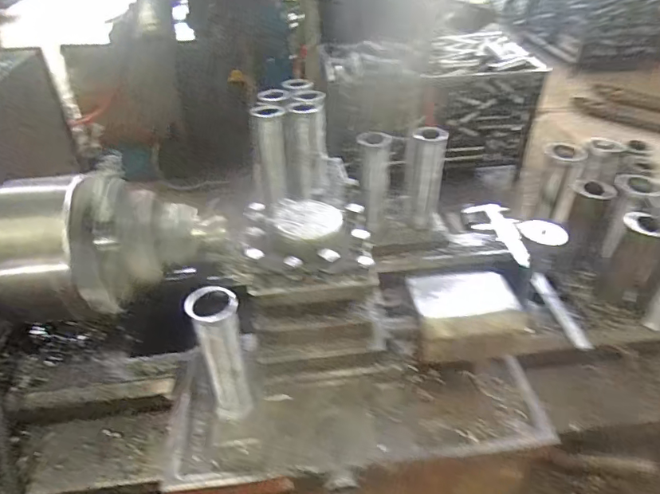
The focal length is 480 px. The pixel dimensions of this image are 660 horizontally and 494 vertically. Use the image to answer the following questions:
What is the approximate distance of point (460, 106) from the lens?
2.287 meters

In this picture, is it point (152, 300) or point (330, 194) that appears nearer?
point (152, 300)

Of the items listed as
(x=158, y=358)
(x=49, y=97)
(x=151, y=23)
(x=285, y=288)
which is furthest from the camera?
(x=151, y=23)

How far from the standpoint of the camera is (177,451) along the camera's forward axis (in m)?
0.588

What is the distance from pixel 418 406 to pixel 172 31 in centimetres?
240.3

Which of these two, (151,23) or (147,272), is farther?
(151,23)

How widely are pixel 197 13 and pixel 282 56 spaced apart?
0.666 m

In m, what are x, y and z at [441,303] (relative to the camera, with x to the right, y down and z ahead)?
(0.146, 0.075, 0.627)

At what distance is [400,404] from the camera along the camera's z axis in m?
0.621

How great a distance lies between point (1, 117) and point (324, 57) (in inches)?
74.84

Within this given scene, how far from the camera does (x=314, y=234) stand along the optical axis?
572 millimetres

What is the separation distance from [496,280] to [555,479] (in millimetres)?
459

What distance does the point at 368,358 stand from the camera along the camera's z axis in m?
0.671

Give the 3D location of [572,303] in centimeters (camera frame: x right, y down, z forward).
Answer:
(40.5, 9.4, 79.7)

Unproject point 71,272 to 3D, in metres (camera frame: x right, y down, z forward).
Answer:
(-0.331, 0.032, 0.611)

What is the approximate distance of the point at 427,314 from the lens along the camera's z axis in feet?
2.008

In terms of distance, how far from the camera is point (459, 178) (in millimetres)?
2550

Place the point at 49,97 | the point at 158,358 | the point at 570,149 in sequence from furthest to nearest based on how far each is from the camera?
the point at 49,97 > the point at 570,149 > the point at 158,358

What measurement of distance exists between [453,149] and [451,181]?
175mm

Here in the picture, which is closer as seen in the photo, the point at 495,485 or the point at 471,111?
the point at 495,485

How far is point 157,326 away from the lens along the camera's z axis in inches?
34.30

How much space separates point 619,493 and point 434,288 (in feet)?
1.956

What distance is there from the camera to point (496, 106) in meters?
2.338
